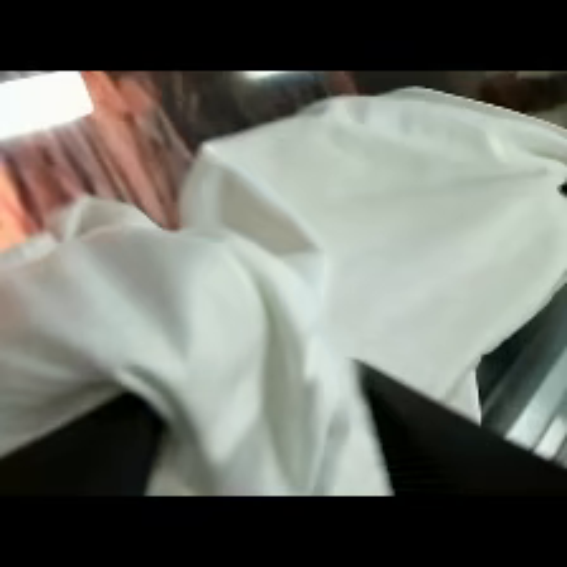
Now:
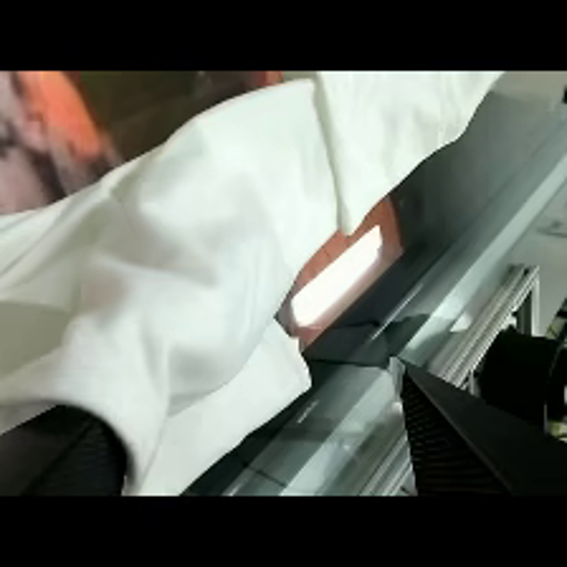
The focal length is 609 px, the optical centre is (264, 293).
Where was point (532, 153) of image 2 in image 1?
out of view
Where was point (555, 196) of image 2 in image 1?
out of view
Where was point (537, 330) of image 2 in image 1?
out of view
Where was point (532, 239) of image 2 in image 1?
out of view
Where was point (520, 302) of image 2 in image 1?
out of view
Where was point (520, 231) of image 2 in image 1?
out of view
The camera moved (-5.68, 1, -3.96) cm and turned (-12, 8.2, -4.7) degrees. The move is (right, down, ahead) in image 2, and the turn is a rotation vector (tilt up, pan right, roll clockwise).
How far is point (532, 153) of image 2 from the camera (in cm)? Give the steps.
Same point in image 1: out of view, so can't triangulate
Depth by eye ≈ 78.7 cm
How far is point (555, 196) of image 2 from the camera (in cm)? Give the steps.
Same point in image 1: out of view, so can't triangulate
Depth by eye ≈ 86.1 cm
